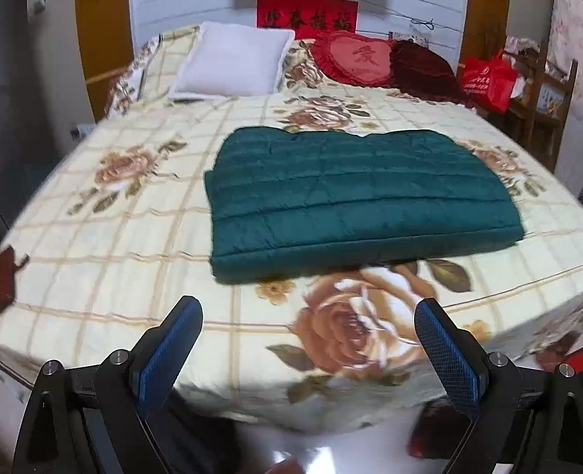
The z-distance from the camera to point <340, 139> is 42cm.
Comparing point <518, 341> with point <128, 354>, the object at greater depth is point <518, 341>.
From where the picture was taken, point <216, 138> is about 62cm away.
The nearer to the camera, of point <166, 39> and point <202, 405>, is point <202, 405>.
